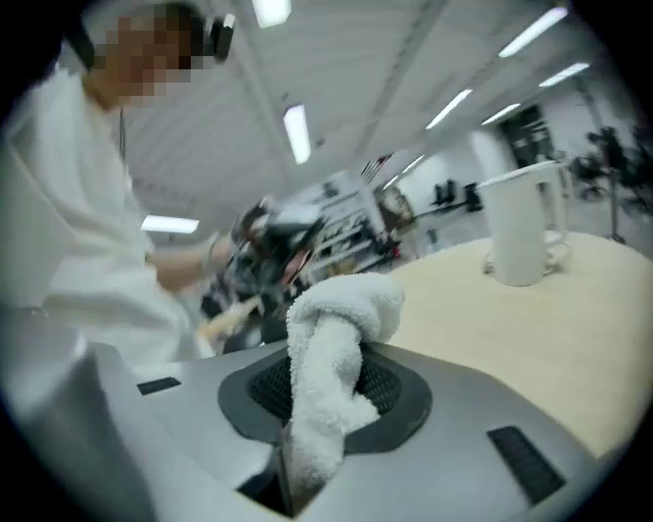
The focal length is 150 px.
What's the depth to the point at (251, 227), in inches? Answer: Approximately 8.2 inches.
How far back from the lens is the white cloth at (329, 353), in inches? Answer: About 2.5 inches.
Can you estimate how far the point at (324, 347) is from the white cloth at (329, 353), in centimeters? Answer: Around 0.3 centimeters.
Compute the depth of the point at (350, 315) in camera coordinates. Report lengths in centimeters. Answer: Estimated at 7.3 centimeters.
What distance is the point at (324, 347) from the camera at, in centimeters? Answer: Roughly 6.5 centimeters.
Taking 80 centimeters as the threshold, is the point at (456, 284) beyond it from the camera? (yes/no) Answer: No
